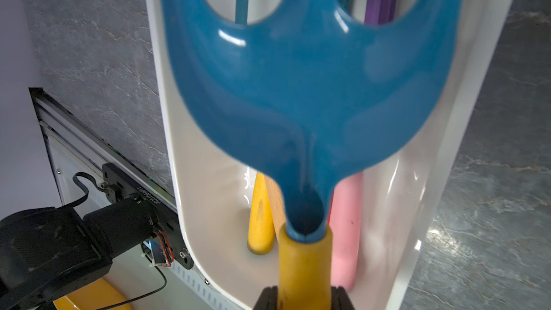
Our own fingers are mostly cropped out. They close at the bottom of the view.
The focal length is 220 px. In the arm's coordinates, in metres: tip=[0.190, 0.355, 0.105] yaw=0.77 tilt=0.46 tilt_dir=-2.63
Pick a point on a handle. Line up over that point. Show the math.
Handle: at (304, 291)
Where the gripper would land: (342, 226)
Offset right in the image ~ 0.009 m (as if seen from straight overhead; perspective puts the point's pixel left of the landing spot)
Offset up in the image ~ 0.025 m (as if seen from straight overhead; perspective puts the point's pixel below the landing spot)
Image right, in the arm's axes = (cos(yaw), sin(yaw)) = (cos(0.77), sin(0.77)) = (0.718, 0.696)
Image up, in the arm's axes = (-sin(yaw), cos(yaw)) = (-0.696, 0.718)
Move = offset right * image right + offset up * image up = 0.009 * (0.718, 0.696) + 0.025 * (-0.696, 0.718) = (-0.011, 0.024) m
Goal = tip + move = (0.190, 0.355) + (-0.011, 0.024) = (0.179, 0.379) m
Length of the move = sqrt((-0.011)**2 + 0.024**2) = 0.026 m
Lined up to begin with (within 0.02 m)? 0.026 >= 0.02, so no
